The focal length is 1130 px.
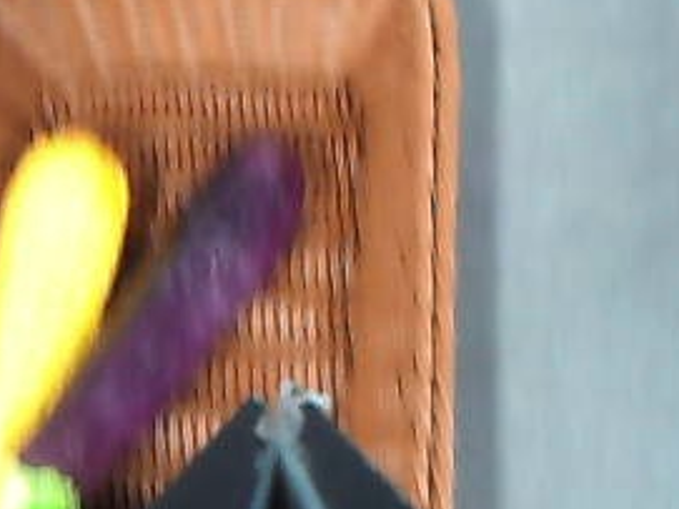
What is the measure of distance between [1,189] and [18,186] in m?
0.028

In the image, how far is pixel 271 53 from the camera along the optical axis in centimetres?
44.1

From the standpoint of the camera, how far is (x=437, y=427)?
36.8 centimetres

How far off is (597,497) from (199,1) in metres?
0.235

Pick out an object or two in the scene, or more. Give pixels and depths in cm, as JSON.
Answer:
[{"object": "purple eggplant", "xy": [184, 297], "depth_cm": 38.0}, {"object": "basket", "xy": [397, 109], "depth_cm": 41.9}]

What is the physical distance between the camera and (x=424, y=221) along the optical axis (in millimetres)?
386

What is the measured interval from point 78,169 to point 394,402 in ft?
0.444

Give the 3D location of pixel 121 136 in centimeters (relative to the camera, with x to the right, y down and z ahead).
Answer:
(-8.7, -4.7, 44.4)

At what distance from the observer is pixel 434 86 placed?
15.81 inches

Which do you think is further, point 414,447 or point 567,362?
point 567,362

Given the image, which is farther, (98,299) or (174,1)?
(174,1)

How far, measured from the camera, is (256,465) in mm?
109

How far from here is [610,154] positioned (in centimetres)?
45.8

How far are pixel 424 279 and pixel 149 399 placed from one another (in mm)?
100

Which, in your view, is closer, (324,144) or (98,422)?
(98,422)

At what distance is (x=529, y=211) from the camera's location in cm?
45.1

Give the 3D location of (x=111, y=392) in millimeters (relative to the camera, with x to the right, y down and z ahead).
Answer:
(-74, 45, 367)

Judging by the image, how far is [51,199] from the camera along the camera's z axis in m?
0.386
